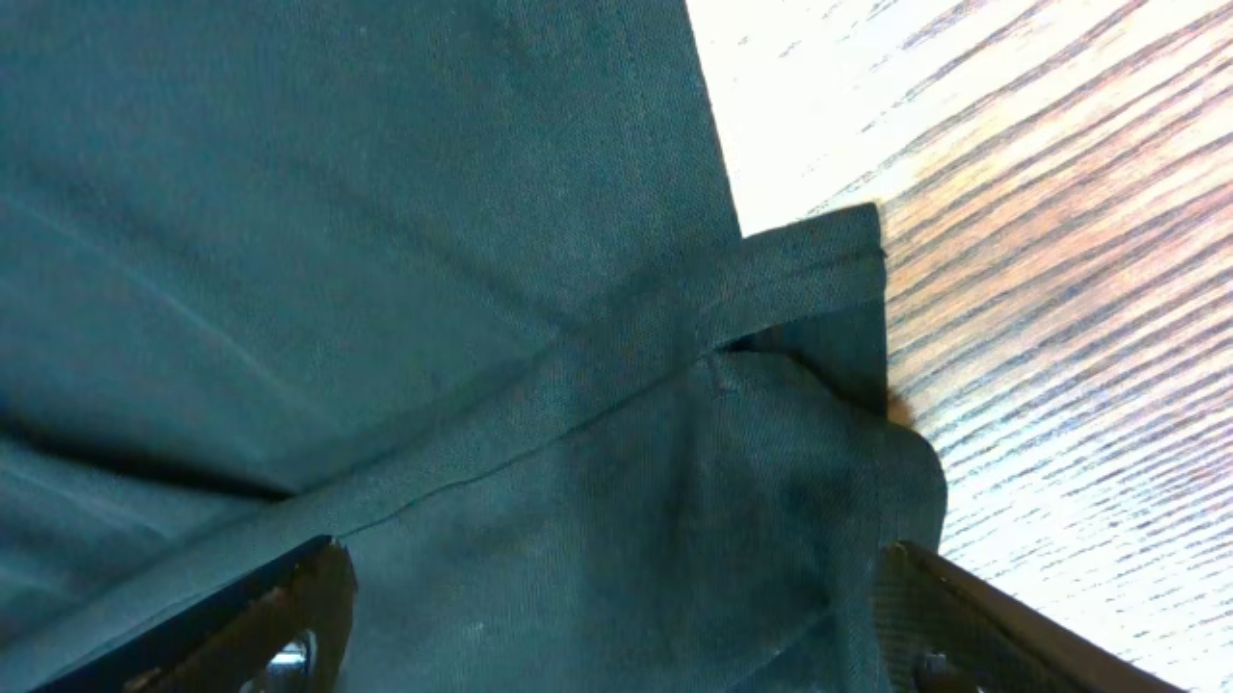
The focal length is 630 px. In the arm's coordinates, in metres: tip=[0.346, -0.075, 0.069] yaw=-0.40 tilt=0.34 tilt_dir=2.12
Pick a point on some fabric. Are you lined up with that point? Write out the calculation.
Fabric: at (405, 326)
Spot straight below the gripper: (692, 410)
Gap right in the image ≈ -0.090 m
Gap up in the image ≈ 0.017 m
Image right, in the arm's axes = (cos(yaw), sin(yaw)) = (cos(-0.40), sin(-0.40)) = (0.921, -0.389)
Image up, in the arm's axes = (-sin(yaw), cos(yaw)) = (0.389, 0.921)
Move = gap right × image right + gap up × image up = -0.090 × (0.921, -0.389) + 0.017 × (0.389, 0.921) = (-0.076, 0.051) m
New position = tip + move = (0.346, -0.075) + (-0.076, 0.051) = (0.270, -0.024) m
Distance to move = √((-0.076)² + 0.051²) = 0.092 m
Lined up (within 0.02 m)? 0.092 ≥ 0.02, so no
